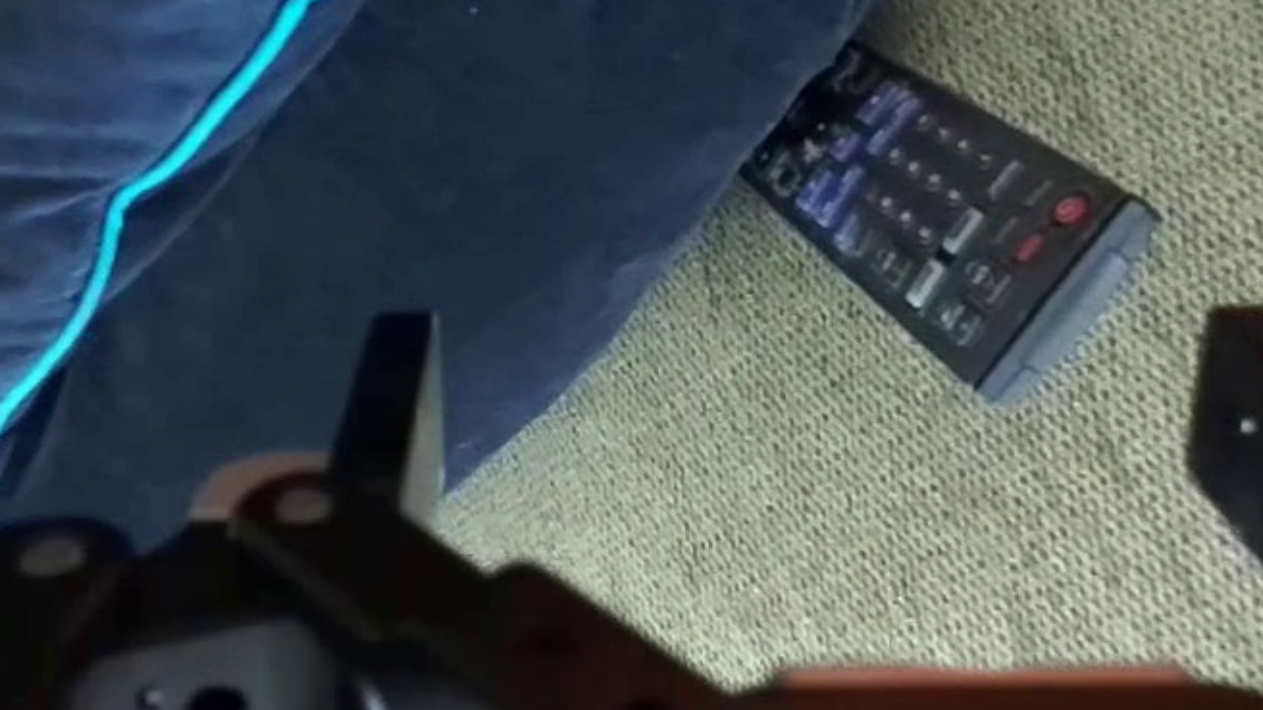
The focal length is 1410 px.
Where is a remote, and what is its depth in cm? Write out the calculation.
Position in the image: (975, 228)
Endpoints: (876, 299), (1009, 128)
Size in pixels = √((1009 − 876)² + (299 − 128)²) = 217 px
Physical size ≈ 4.8 cm
Distance from the camera = focal length × physical size / size in pixels = 1410 × 4.8 / 217 = 31.2 cm
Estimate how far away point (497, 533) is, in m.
0.466
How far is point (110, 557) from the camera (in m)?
0.108
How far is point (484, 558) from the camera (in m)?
0.472
